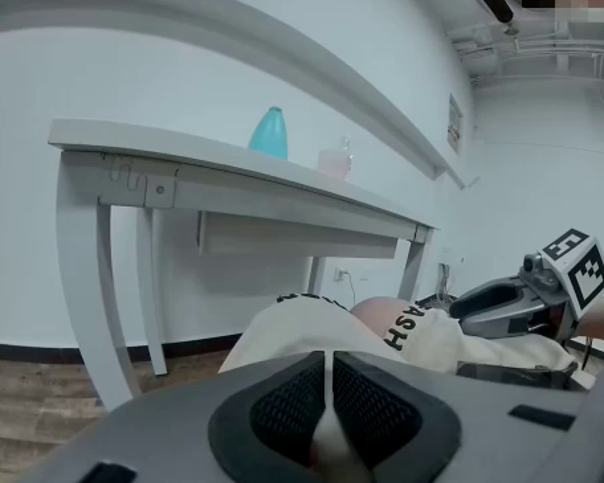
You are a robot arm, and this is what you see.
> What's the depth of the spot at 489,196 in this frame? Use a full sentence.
Seen from the camera, the spot at 489,196 lies at a depth of 1.675m.
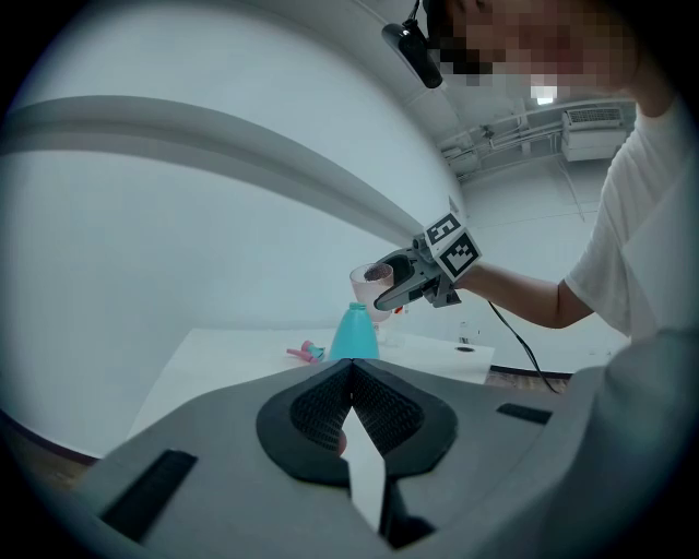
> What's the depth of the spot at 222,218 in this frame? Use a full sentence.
Seen from the camera, the spot at 222,218 lies at a depth of 0.512m.
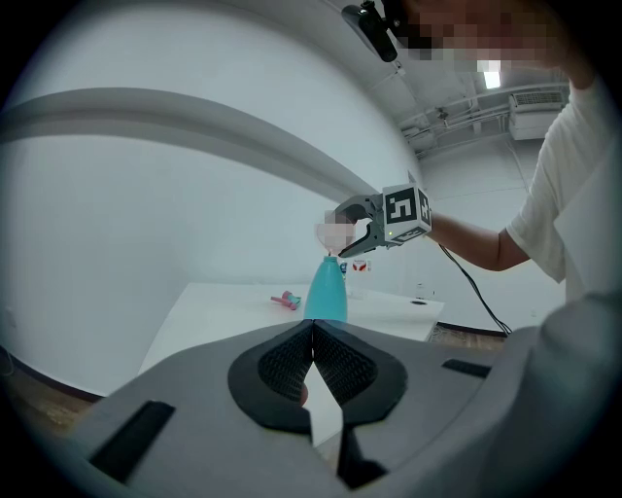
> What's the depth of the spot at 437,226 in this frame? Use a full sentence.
Seen from the camera, the spot at 437,226 lies at a depth of 0.256m.
